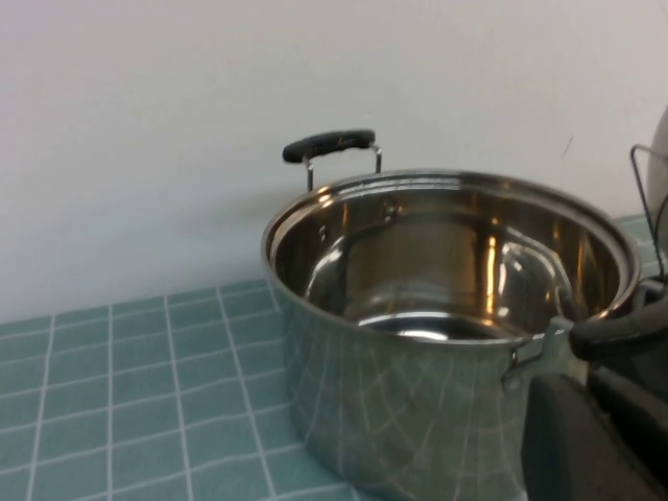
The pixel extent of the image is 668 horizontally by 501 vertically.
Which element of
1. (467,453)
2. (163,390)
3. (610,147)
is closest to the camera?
(467,453)

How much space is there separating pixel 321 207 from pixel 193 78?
0.540 ft

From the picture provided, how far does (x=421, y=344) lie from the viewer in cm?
32.4

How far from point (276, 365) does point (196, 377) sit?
6.5cm

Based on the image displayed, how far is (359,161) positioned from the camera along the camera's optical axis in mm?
624

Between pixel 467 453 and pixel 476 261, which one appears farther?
pixel 476 261

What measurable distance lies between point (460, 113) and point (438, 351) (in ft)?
1.19

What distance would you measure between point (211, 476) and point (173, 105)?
1.023 feet

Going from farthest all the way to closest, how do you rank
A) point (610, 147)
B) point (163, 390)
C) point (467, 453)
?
point (610, 147), point (163, 390), point (467, 453)

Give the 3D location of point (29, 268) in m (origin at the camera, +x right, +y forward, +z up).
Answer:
(-0.277, 0.587, -0.009)

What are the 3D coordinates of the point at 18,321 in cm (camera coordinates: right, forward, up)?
(-29.3, 59.7, -5.9)

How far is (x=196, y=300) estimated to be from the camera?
62.2cm

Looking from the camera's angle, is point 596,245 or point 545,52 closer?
point 596,245

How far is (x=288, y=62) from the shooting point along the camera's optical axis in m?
0.56

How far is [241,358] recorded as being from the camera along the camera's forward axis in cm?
53.5

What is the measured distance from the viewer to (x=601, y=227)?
429 mm

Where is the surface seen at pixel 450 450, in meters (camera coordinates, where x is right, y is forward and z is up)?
(0.069, 0.364, -0.110)

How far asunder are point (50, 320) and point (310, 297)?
26.8 cm

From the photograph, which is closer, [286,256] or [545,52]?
[286,256]

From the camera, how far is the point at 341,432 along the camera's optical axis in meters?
0.39

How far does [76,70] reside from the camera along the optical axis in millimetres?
516

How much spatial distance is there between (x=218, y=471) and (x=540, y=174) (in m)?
0.46

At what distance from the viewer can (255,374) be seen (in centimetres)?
51.6
